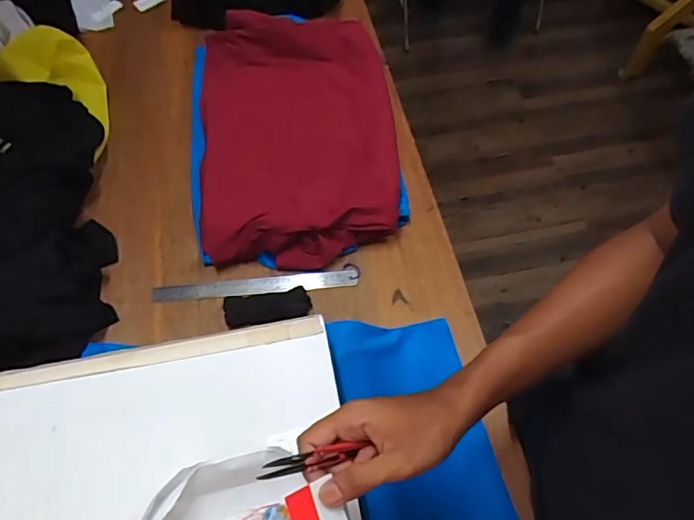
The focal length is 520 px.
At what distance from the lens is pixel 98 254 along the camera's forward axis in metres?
0.860

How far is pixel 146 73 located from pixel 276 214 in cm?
54.1

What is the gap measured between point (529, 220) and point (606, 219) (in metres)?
0.273

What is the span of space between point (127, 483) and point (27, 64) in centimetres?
82.9

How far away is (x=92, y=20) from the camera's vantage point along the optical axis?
1192mm

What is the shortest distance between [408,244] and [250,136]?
1.250 ft

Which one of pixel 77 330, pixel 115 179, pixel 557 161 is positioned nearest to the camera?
pixel 77 330

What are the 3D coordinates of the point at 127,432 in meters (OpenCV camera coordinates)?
(-0.235, 0.187, 0.562)

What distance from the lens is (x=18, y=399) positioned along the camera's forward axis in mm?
580

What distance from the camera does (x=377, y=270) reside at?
0.846 metres

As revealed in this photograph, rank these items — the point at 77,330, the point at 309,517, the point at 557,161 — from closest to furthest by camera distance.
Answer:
the point at 309,517, the point at 77,330, the point at 557,161

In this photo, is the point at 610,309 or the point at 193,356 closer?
the point at 610,309

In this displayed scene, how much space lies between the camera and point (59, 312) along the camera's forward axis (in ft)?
2.522

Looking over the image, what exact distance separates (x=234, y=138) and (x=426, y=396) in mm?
755

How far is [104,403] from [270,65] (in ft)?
2.415

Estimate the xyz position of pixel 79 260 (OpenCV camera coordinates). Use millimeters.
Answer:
(-411, 4, 830)

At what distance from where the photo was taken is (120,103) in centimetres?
106.1

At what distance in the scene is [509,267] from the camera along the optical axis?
1.752 metres

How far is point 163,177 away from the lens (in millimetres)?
994

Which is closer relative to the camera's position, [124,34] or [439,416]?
[439,416]

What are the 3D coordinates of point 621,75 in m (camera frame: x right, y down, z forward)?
(1.167, -0.777, 2.204)

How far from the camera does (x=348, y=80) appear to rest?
1.068 metres

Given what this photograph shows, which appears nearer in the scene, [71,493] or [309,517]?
[309,517]
